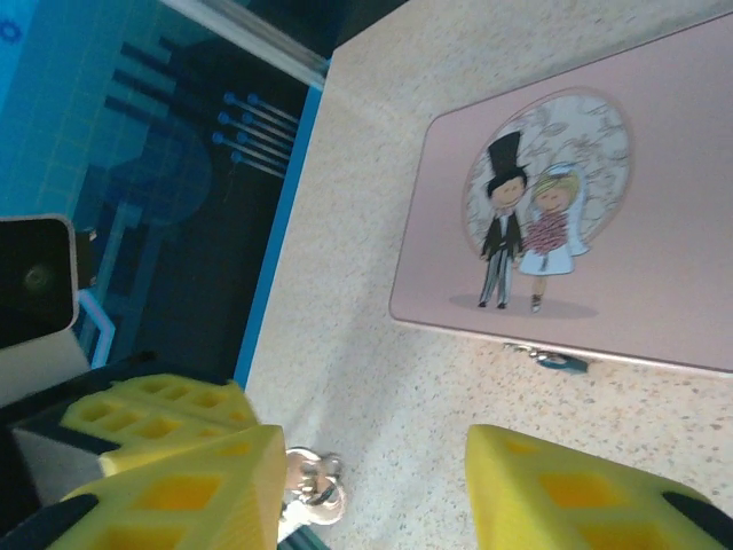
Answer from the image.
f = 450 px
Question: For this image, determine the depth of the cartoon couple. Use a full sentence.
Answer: The depth of the cartoon couple is 0.265 m.

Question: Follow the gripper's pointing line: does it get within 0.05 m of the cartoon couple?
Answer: No

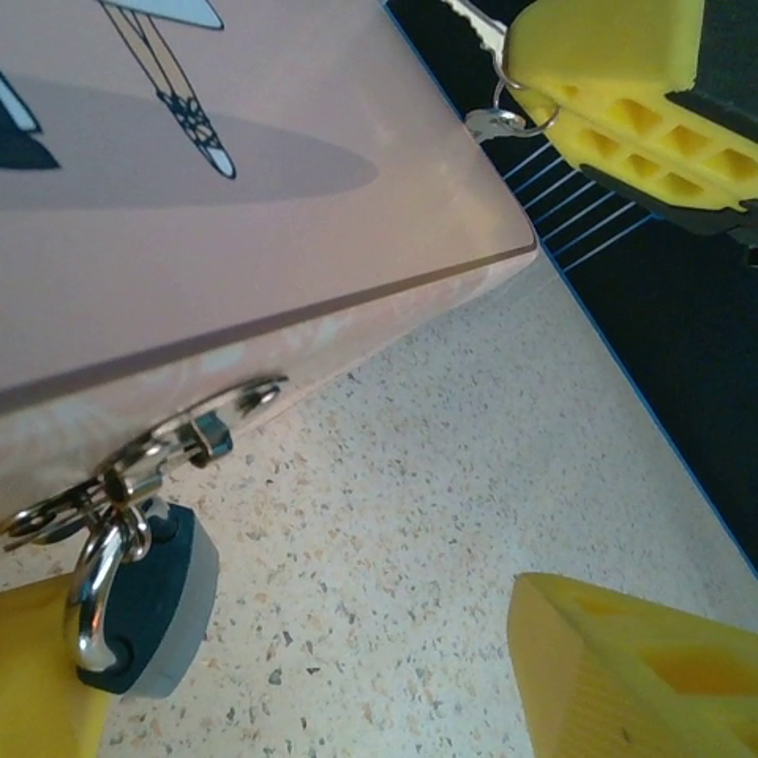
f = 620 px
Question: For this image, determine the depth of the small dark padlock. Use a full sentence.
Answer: The depth of the small dark padlock is 0.079 m.

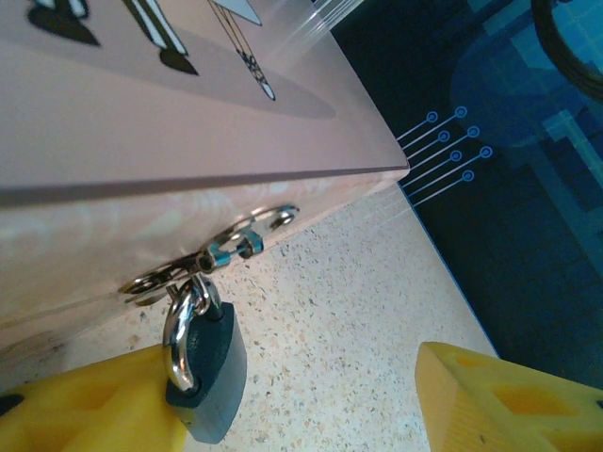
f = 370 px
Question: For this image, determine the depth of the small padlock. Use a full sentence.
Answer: The depth of the small padlock is 0.076 m.

